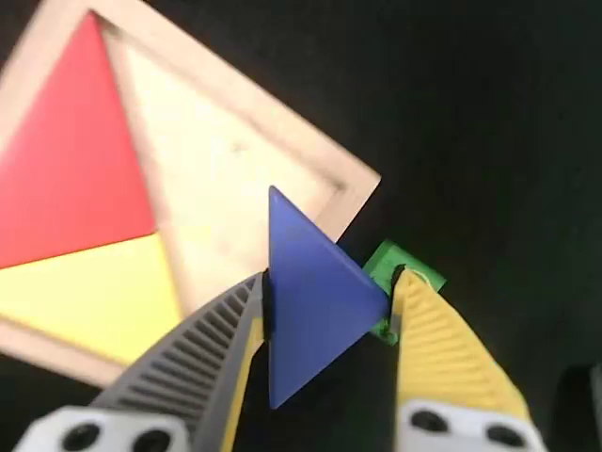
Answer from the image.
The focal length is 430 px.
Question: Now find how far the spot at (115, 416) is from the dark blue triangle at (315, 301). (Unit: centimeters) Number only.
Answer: 6.2

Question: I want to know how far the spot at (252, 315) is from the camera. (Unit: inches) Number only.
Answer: 4.2

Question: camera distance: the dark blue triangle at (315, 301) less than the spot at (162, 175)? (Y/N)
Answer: Y

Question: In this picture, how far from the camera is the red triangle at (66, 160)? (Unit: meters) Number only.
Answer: 0.135

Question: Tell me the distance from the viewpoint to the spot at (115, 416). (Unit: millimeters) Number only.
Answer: 72

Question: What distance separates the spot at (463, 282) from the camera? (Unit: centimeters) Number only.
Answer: 20.3

